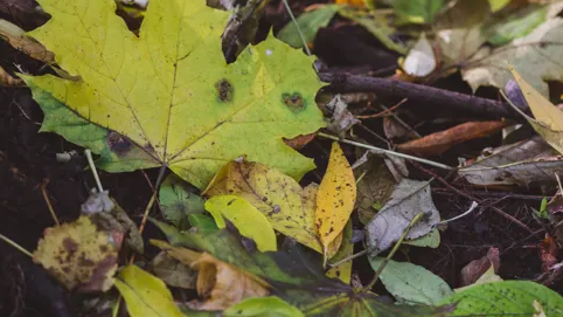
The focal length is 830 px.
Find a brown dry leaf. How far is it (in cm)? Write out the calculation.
Position in the image: (217, 278)
Opposite edges: (153, 242), (263, 296)
Apparent span = sqrt((263 - 153)^2 + (296 - 242)^2) = 123 px
Actual span: about 4.5 cm
Depth = focal length * actual span / apparent span = 830 * 4.5 / 123 = 30.4 cm
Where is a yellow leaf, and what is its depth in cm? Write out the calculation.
Position in the image: (169, 84)
Opposite edges: (29, 33), (319, 126)
Apparent span = sqrt((319 - 29)^2 + (126 - 33)^2) = 305 px
Actual span: about 13.0 cm
Depth = focal length * actual span / apparent span = 830 * 13.0 / 305 = 35.4 cm
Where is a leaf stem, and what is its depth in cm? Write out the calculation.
Position in the image: (387, 151)
Opposite edges: (318, 133), (454, 169)
Apparent span = sqrt((454 - 318)^2 + (169 - 133)^2) = 141 px
Actual span: about 6.5 cm
Depth = focal length * actual span / apparent span = 830 * 6.5 / 141 = 38.3 cm
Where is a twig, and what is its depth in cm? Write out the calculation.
Position in the image: (421, 94)
Opposite edges: (320, 75), (521, 117)
Apparent span = sqrt((521 - 320)^2 + (117 - 75)^2) = 205 px
Actual span: about 10.0 cm
Depth = focal length * actual span / apparent span = 830 * 10.0 / 205 = 40.5 cm
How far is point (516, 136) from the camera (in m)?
0.402
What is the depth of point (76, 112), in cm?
34.9
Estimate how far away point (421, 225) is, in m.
0.354
